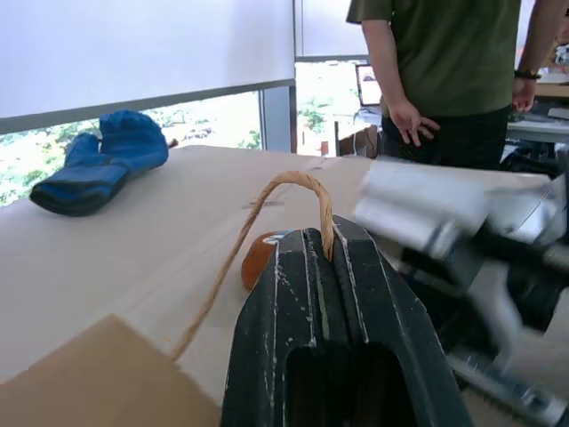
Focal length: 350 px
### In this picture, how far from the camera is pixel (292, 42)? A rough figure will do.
The depth is 57 inches.

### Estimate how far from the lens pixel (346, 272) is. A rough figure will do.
Close to 3 inches.

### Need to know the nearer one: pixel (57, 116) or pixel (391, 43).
Pixel (57, 116) is closest.

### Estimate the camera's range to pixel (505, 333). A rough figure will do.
Close to 6 inches.

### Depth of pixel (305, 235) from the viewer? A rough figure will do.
That's 3 inches.

